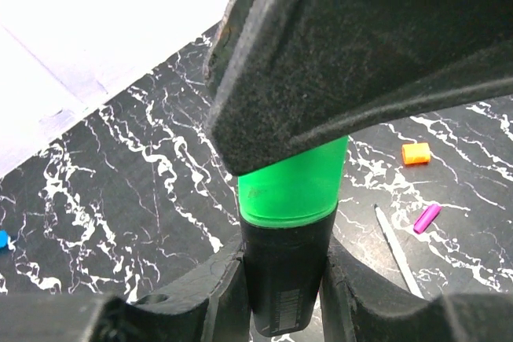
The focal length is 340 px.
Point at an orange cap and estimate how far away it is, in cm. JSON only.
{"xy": [415, 152], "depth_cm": 43.5}
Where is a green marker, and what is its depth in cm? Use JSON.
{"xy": [288, 192], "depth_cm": 8.7}
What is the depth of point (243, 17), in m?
0.060
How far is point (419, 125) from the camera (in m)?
0.463
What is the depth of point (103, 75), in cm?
57.2
